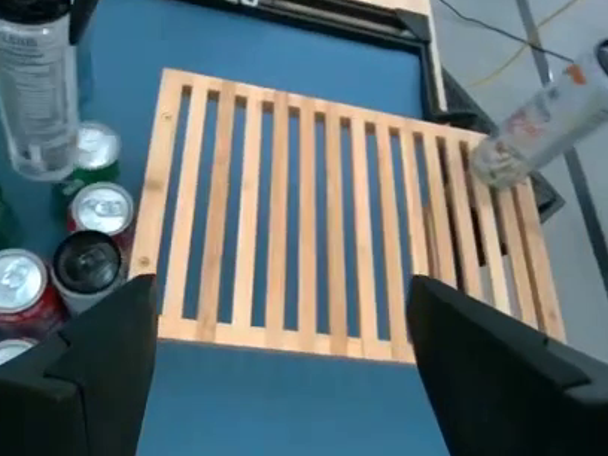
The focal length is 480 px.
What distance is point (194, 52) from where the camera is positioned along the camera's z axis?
0.66 metres

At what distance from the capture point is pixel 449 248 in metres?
0.47

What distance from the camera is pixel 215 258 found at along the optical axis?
38.5 cm

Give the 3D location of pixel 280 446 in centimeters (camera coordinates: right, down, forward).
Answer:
(-2.5, 22.6, 50.2)

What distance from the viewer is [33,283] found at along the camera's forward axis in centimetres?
36.8

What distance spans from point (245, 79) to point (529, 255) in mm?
425

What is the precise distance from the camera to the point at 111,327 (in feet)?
0.24

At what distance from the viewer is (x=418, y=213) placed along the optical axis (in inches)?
18.48

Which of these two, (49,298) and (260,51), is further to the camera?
(260,51)

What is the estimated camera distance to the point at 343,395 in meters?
0.55

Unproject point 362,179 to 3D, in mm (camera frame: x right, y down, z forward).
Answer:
(54, -46, 465)

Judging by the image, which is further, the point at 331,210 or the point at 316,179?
the point at 316,179

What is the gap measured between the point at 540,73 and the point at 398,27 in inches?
71.53

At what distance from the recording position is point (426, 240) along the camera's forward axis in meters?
0.48

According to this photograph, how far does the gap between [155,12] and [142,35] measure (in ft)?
0.16

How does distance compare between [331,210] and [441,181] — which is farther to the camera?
[441,181]

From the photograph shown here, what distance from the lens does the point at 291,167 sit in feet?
1.62

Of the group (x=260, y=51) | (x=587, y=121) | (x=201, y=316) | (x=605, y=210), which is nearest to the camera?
(x=201, y=316)

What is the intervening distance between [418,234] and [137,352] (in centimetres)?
40.0

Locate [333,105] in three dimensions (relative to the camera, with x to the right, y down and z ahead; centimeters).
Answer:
(2.8, -12.5, 49.0)

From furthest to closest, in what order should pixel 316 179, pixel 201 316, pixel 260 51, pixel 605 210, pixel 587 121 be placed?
pixel 605 210
pixel 260 51
pixel 316 179
pixel 587 121
pixel 201 316

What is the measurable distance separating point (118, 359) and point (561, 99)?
43.8cm

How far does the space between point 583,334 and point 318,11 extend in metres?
1.56
